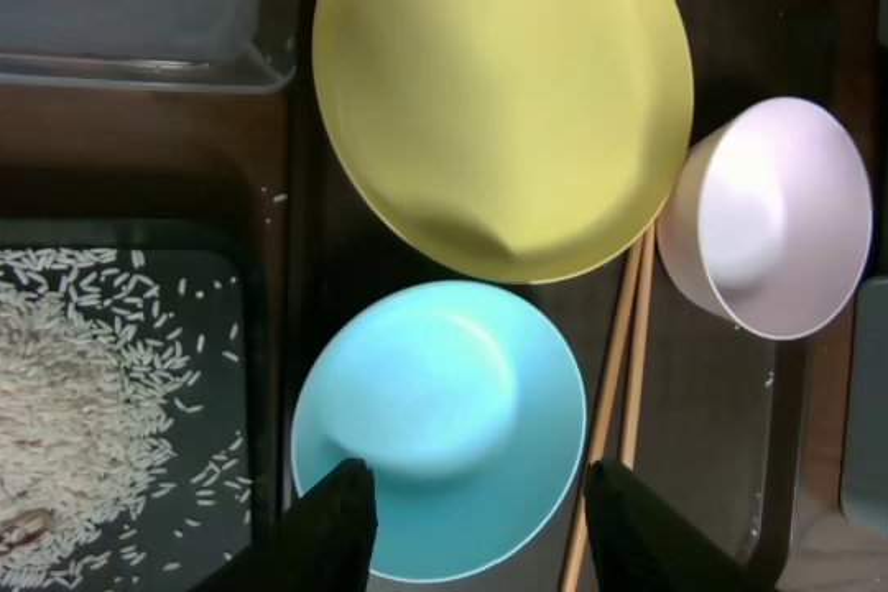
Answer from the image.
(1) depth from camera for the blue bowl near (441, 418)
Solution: That's 25.2 cm.
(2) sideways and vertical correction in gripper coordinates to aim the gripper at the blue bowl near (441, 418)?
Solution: Shift 1.6 cm to the left and 9.0 cm down.
